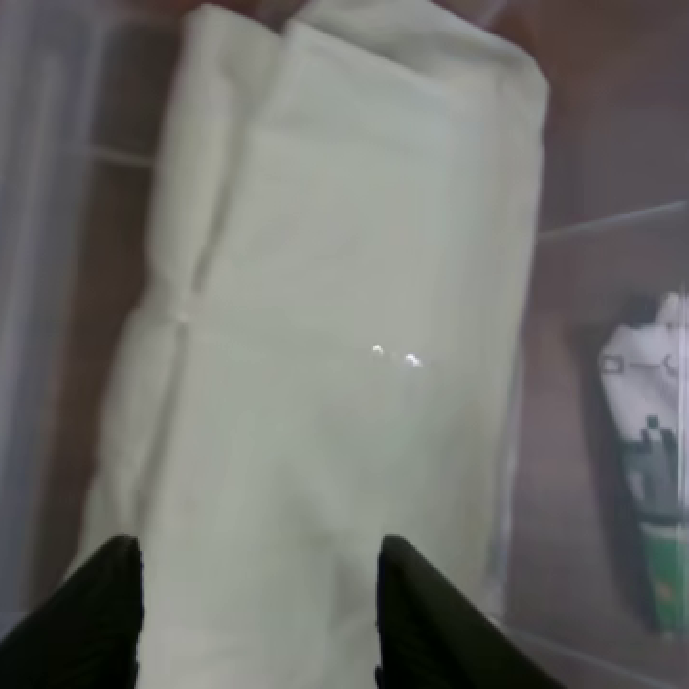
Prompt: Which way — left or right — should the gripper slide to line up with the container near column 680, row 125?
Response: right

Prompt: With this view, which vertical direction should the gripper go to line up with the container near column 680, row 125?
Response: up

Prompt: Say the robot moves its gripper 600 mm forward in the direction it's pointing. Would the fingertips end up short of where they'd be level with the container near column 680, row 125? (yes/no)
Response: no

